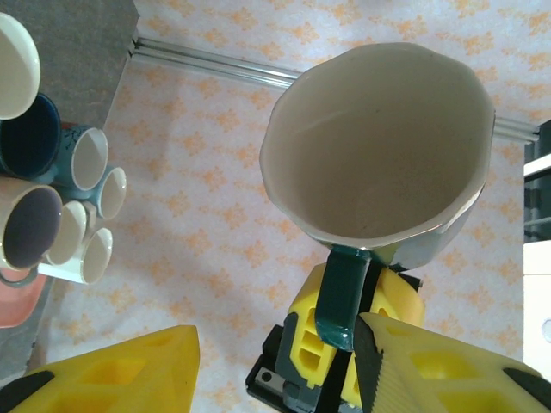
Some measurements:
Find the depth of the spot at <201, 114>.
77.1 cm
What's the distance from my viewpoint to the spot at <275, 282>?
70.8 cm
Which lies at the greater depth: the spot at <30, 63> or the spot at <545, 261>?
The spot at <545, 261>
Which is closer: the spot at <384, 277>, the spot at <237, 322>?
The spot at <384, 277>
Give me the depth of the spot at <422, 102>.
13.3 cm
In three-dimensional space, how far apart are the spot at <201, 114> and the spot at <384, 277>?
70.0 cm
